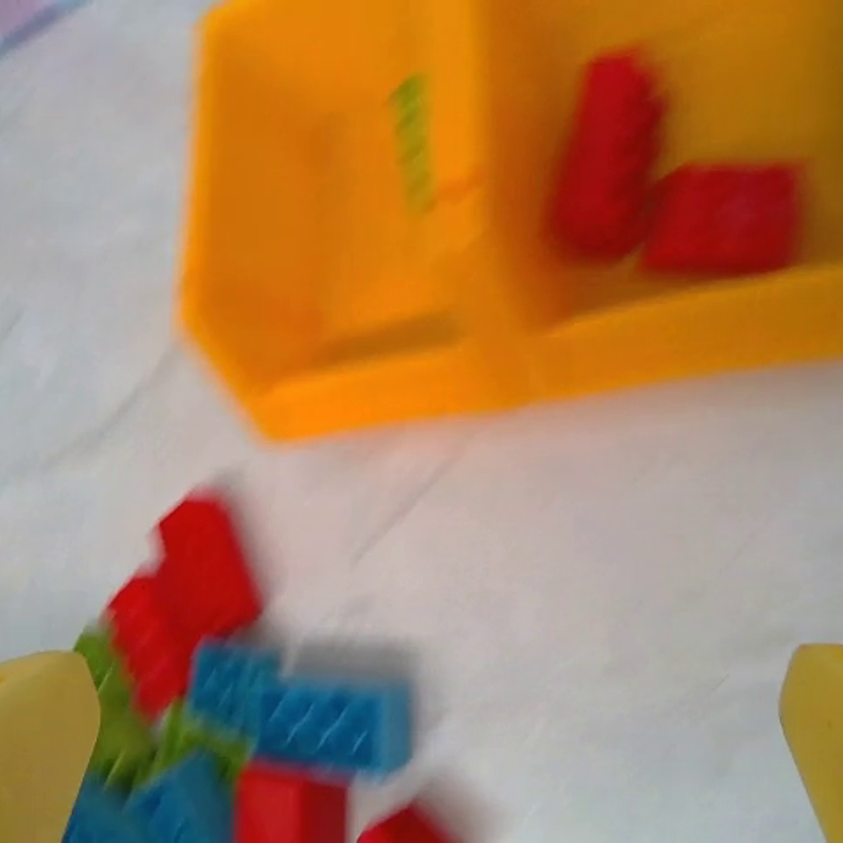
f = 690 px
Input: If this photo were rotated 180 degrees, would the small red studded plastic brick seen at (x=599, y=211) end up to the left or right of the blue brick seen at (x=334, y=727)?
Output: Left.
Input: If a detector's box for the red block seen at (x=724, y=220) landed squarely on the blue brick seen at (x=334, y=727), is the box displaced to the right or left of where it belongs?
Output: Left.
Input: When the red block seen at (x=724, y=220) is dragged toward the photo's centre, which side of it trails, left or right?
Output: Right.
